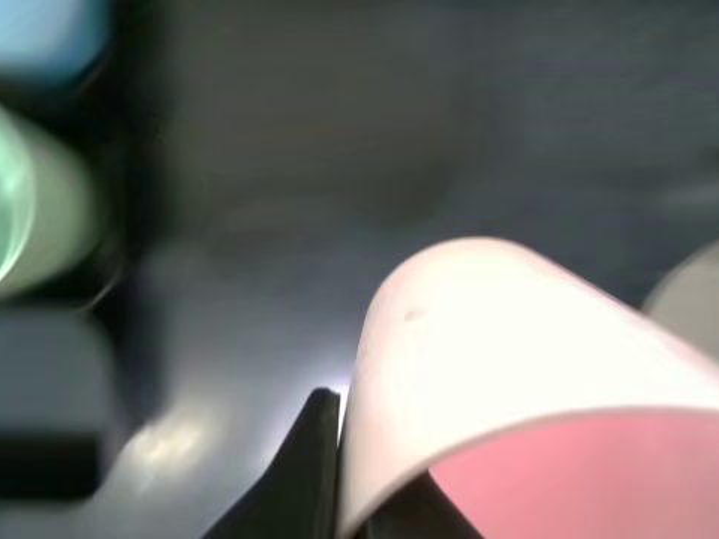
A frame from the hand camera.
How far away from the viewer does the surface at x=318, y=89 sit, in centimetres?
The surface at x=318, y=89 has a depth from the camera of 24 centimetres.

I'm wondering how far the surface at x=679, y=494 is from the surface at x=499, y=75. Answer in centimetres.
Between the surface at x=499, y=75 and the surface at x=679, y=494, the distance is 21 centimetres.

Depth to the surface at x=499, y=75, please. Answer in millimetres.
Seen from the camera, the surface at x=499, y=75 lies at a depth of 253 millimetres.

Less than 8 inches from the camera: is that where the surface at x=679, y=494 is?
Yep.

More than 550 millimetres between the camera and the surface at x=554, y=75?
Nope.

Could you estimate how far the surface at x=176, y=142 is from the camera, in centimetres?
The surface at x=176, y=142 appears at a camera distance of 24 centimetres.

